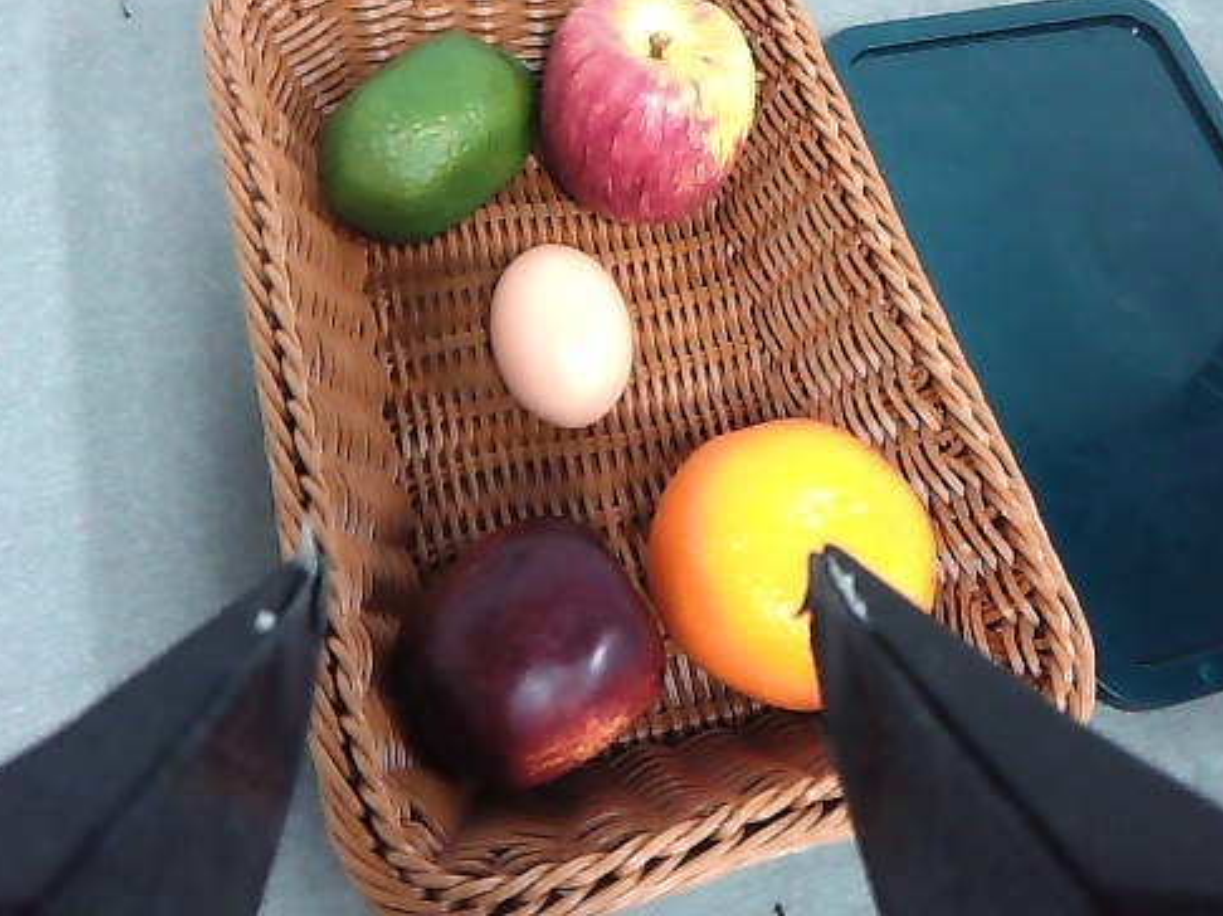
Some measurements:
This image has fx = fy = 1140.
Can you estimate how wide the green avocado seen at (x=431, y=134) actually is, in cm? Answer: About 5.3cm.
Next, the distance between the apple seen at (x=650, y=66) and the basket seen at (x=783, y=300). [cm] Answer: About 9.2cm apart.
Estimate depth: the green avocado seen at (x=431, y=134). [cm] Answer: The green avocado seen at (x=431, y=134) sits about 35.3cm away.
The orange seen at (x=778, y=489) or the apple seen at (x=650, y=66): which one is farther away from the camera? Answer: The apple lies farther out.
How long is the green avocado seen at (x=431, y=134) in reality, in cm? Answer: That's around 7.5cm.
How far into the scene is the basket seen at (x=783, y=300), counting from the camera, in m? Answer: The camera is 0.386m from the basket seen at (x=783, y=300).
